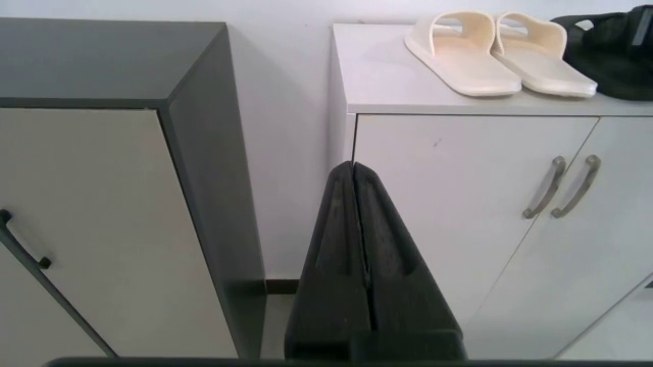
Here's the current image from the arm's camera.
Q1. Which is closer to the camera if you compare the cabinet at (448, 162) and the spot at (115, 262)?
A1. The cabinet at (448, 162) is nearer.

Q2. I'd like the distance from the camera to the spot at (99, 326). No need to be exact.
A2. 51 centimeters, roughly.

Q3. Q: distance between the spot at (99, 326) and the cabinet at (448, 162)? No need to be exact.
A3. That's roughly 56 centimeters.

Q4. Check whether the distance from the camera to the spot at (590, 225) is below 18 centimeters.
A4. No

